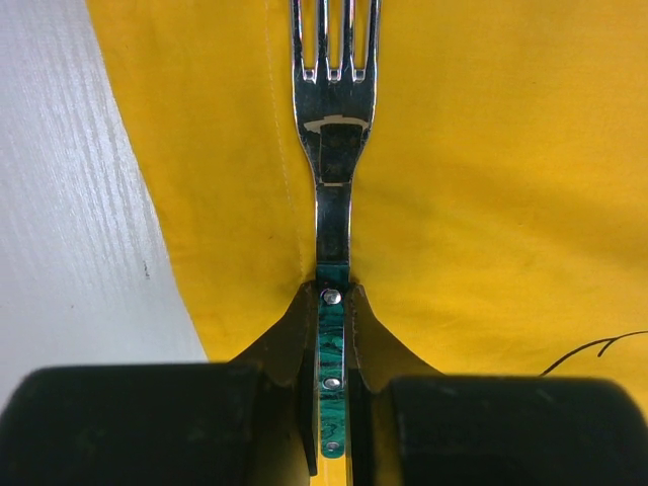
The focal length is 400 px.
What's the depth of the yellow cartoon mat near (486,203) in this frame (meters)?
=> about 0.135 m
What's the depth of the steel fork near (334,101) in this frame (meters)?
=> about 0.111 m
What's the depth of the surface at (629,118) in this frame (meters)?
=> about 0.125 m
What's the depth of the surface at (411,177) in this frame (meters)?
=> about 0.128 m
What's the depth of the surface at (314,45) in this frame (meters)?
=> about 0.105 m
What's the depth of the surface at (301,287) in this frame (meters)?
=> about 0.142 m
